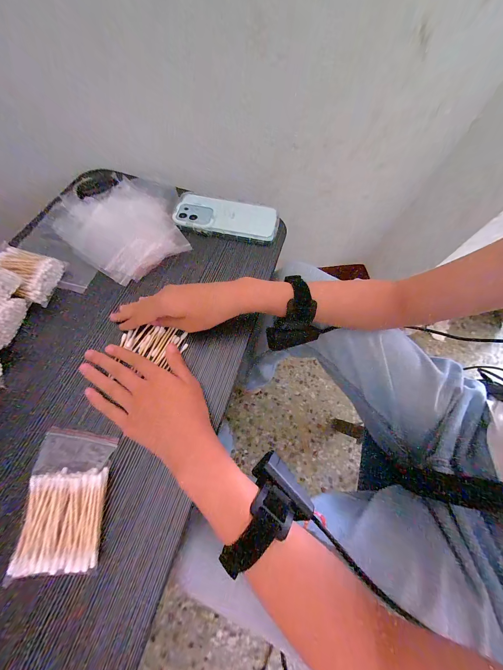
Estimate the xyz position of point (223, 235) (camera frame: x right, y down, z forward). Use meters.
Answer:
(-0.045, -0.158, 0.354)

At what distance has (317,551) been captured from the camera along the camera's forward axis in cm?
21.6

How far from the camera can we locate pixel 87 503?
0.675 feet

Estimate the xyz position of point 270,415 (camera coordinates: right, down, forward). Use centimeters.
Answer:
(6.2, 26.1, 72.6)

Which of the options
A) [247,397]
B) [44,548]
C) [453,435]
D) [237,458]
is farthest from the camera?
[247,397]

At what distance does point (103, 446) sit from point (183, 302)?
0.562 ft

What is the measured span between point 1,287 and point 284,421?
2.273ft

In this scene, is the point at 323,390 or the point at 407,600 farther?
the point at 323,390

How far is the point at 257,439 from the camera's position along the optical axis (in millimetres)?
697

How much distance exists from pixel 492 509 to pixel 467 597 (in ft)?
0.292

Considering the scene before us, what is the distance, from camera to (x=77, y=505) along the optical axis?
0.669ft

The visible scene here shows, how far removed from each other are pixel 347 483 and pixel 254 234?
0.724 metres

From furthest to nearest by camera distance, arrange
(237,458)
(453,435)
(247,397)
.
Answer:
(247,397) → (237,458) → (453,435)

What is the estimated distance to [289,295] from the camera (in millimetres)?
266

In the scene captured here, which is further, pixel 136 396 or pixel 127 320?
pixel 127 320

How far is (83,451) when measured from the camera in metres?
0.227

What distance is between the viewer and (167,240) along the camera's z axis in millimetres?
330

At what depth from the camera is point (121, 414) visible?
23.8cm

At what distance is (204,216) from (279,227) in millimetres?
124

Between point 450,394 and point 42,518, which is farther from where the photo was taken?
point 450,394

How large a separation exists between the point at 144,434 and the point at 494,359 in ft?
3.965

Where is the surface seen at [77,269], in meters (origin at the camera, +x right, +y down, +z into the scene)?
(-0.242, -0.091, 0.310)

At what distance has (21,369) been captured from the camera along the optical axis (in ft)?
0.880
